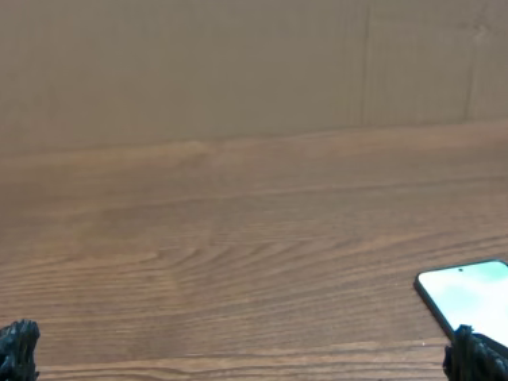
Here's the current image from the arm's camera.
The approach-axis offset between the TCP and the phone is 7.3 inches.
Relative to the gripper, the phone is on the right.
